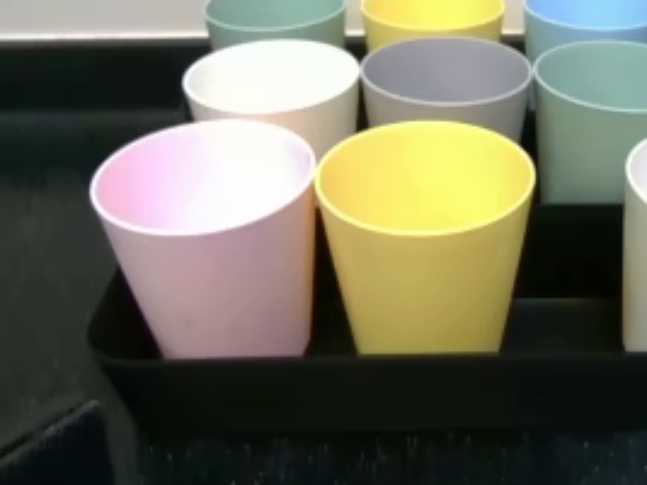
If the pink cup at (202,190) were nudged slightly rightward in the image, would it get farther sideways from the yellow cup at (422,180)?
A. yes
B. no
B.
Measured horizontally, which is nearer the right border of the photo: the pink cup at (202,190) or the yellow cup at (422,180)?
A. the yellow cup
B. the pink cup
A.
To get the black tray at (563,381) out of the picture by the longest sideways route, do I slide it right or left?
A. left
B. right
A.
Does a rightward nudge carry the black tray at (563,381) away from the centre or toward the centre of the image?
A. toward the centre
B. away from the centre
B.
